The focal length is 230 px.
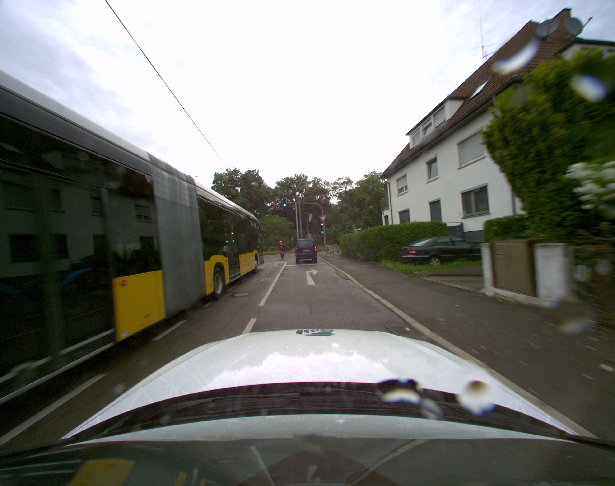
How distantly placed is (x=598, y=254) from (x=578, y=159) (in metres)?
1.72

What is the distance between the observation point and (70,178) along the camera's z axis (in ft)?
8.81

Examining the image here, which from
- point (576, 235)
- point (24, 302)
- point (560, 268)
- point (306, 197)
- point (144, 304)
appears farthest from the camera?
point (306, 197)

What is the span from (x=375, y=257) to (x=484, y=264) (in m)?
7.71

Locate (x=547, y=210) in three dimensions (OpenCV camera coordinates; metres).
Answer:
(4.84, -0.63, 4.73)

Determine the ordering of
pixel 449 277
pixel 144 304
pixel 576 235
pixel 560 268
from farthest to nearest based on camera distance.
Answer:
1. pixel 449 277
2. pixel 576 235
3. pixel 560 268
4. pixel 144 304

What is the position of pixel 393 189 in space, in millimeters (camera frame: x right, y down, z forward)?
(7450, -4693, 21070)

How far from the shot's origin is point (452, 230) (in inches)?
516

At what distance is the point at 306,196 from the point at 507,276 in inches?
1916

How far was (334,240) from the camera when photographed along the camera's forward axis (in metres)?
47.8

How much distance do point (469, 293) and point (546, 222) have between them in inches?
86.7

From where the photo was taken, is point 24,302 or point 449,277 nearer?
point 24,302

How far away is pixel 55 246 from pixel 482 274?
7.63 meters

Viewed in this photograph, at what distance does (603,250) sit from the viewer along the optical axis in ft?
13.6

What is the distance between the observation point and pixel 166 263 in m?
4.32

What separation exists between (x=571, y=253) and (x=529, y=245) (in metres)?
0.67

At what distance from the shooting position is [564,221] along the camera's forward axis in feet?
14.8

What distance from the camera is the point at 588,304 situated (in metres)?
3.99

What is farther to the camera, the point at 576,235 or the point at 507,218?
the point at 507,218

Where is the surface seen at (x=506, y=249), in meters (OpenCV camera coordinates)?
(4.18, 0.17, 4.94)

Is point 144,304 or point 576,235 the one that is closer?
point 144,304

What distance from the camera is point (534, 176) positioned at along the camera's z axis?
479cm

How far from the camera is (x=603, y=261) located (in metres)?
4.18
